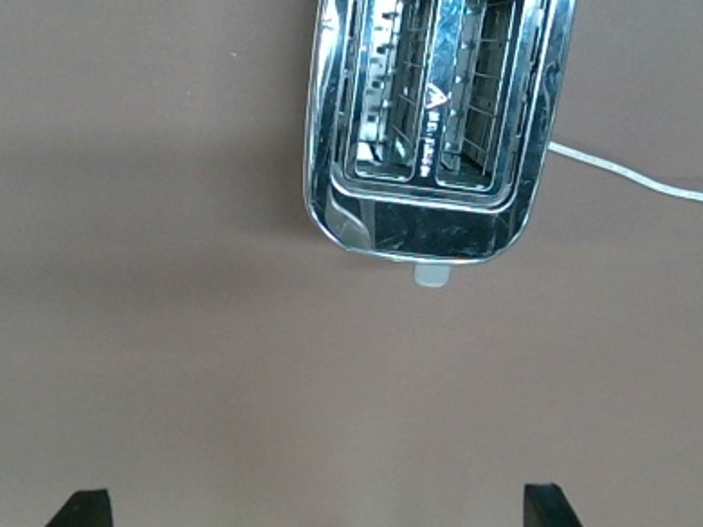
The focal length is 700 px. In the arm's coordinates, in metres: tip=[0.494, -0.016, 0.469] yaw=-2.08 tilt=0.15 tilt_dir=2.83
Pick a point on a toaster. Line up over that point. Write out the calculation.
Toaster: pixel (442, 51)
Going straight down, the gripper lands at: (329, 218)
Offset right in the image ~ 0.070 m
Offset up in the image ~ 0.102 m
Image right, in the arm's axes = (cos(yaw), sin(yaw)) = (cos(-2.08), sin(-2.08)) = (-0.487, -0.873)
Image up, in the arm's axes = (-sin(yaw), cos(yaw)) = (0.873, -0.487)
Move = offset right * image right + offset up * image up = 0.070 * (-0.487, -0.873) + 0.102 * (0.873, -0.487) = (0.055, -0.111) m
Goal = tip + move = (0.494, -0.016) + (0.055, -0.111) = (0.549, -0.127) m
Distance to move = sqrt(0.055**2 + (-0.111)**2) = 0.124 m
Lined up to begin with (within 0.02 m)? 0.124 >= 0.02, so no
